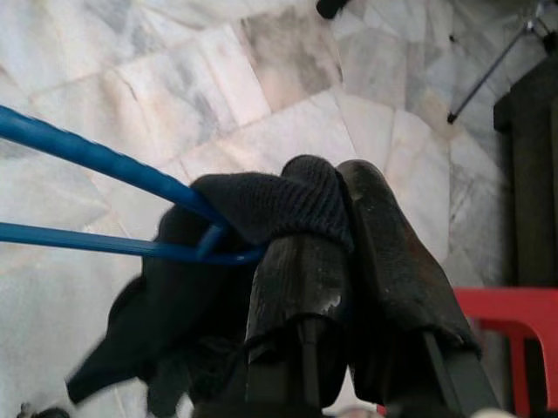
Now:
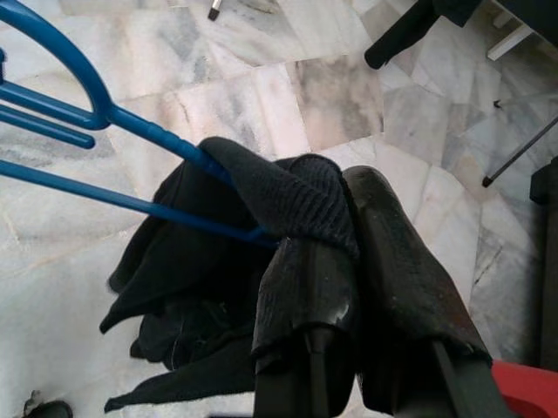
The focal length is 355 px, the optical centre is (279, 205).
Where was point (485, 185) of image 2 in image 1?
[450, 121]
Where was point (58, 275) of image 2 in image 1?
[25, 283]
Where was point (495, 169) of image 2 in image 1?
[458, 104]
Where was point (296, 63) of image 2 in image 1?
[242, 20]
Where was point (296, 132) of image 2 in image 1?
[254, 95]
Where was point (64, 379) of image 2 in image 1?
[53, 385]
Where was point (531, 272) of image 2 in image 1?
[502, 200]
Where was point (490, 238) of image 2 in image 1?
[461, 173]
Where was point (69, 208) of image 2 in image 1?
[22, 211]
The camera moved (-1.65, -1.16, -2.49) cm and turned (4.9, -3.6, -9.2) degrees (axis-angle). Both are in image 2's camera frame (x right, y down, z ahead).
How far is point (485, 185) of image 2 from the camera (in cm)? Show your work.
In image 1: (450, 121)
Lens distortion: small
Without the rotation = (450, 121) rotated by (-4.9, 3.6, 9.2) degrees = (485, 181)
Parallax in y = 181 − 185 = -4 px, too small to triangulate
Depth ≈ 121.6 cm
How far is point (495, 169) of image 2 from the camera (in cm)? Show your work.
In image 1: (458, 104)
Lens distortion: small
Without the rotation = (458, 104) rotated by (-4.9, 3.6, 9.2) degrees = (495, 165)
Parallax in y = 165 − 169 = -4 px, too small to triangulate
Depth ≈ 126.3 cm
